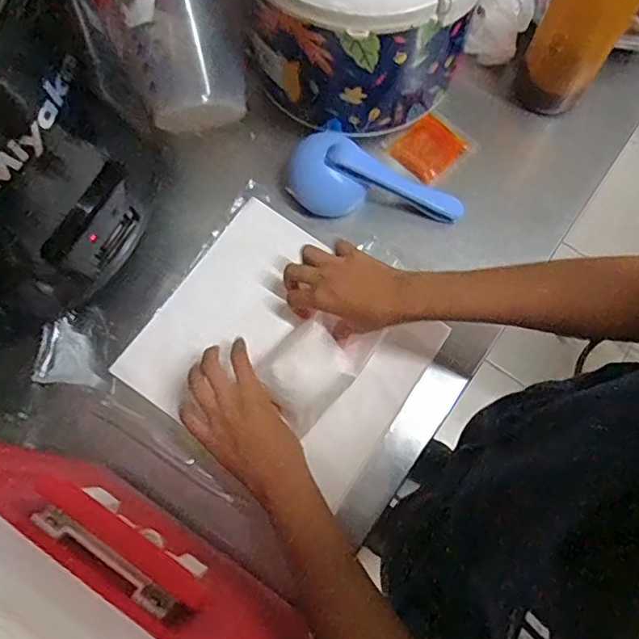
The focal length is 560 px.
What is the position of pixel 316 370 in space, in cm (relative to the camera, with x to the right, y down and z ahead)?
(-0.3, 5.0, 55.9)

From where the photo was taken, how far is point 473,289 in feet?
1.538

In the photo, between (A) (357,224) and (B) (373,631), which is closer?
(B) (373,631)

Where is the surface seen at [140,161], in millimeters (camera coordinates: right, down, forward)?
(-190, -168, 607)

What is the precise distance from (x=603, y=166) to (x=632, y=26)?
0.175 metres

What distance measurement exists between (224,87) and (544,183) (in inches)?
15.06

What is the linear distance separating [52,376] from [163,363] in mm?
109

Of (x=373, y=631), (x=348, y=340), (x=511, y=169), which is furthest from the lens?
(x=511, y=169)

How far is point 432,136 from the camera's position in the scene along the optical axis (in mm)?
662

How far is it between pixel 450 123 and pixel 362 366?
1.027 ft

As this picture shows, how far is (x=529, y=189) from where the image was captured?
650mm

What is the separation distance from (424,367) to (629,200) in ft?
4.083

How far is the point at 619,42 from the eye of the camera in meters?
0.669

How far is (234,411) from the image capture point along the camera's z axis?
50.4cm

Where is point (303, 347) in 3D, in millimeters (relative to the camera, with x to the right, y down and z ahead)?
(-16, 28, 563)

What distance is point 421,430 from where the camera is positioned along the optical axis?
1.913 feet

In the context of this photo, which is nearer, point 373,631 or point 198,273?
point 373,631

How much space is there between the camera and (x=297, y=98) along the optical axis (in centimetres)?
60.9

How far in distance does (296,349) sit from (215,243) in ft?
0.545

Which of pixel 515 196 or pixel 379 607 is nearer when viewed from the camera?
pixel 379 607

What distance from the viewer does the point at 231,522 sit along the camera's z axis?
0.559 m

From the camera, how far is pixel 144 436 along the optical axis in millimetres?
582

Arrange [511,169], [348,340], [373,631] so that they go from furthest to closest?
1. [511,169]
2. [348,340]
3. [373,631]
